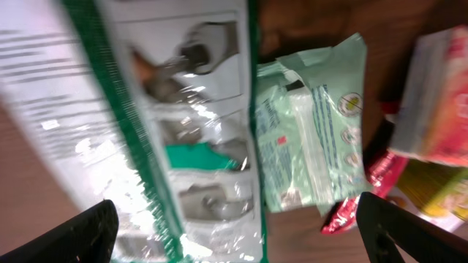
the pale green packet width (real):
6 cm
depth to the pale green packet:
13 cm
